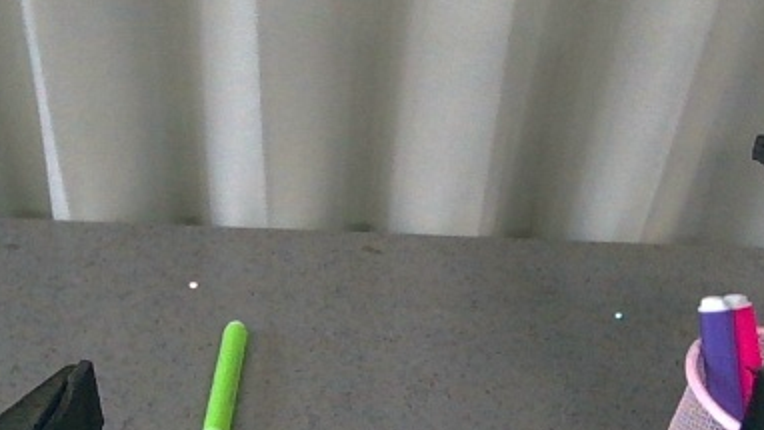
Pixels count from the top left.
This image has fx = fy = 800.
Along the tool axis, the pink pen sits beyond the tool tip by 22.0 cm.
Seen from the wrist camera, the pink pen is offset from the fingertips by 17.8 cm right.
